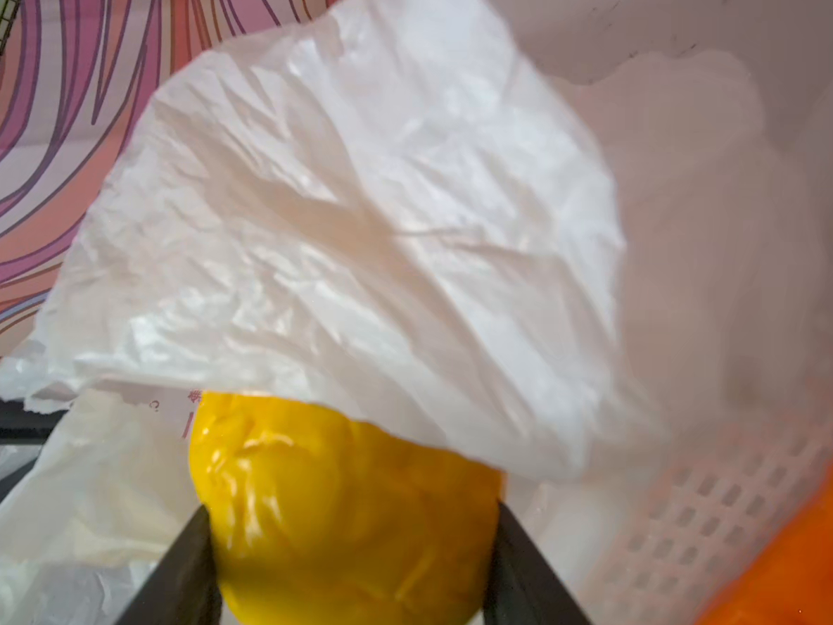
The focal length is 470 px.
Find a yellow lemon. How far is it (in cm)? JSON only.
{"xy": [338, 495], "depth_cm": 7.6}
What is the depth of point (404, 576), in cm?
7.6
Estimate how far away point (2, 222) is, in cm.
48.6
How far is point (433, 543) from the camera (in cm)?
7.7
